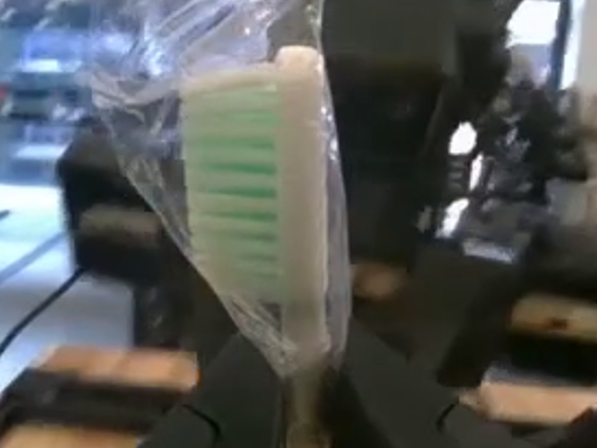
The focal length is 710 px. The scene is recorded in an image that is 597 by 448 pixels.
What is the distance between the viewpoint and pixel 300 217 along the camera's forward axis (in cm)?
8.3

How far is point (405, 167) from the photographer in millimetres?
220

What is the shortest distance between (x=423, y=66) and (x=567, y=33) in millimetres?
4572

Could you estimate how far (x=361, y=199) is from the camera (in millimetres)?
222

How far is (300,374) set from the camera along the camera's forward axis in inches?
3.41

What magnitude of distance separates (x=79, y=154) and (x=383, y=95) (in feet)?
0.312

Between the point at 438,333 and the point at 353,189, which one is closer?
the point at 438,333

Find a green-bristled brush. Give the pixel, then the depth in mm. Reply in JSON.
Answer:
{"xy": [259, 204], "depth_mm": 85}

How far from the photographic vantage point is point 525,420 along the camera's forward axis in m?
0.703

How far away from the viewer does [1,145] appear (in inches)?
183.71

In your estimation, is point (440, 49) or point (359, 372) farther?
point (440, 49)

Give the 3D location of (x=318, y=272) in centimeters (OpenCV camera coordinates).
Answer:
(0.2, 0.6, 8.4)

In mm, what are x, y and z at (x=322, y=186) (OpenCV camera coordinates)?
(3, -4, 83)

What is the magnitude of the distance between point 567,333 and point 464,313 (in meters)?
0.041

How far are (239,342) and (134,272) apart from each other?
0.143m

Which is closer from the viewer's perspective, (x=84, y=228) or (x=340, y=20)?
(x=340, y=20)

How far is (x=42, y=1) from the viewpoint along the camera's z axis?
15.134 ft

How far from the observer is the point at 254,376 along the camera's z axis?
0.082 meters
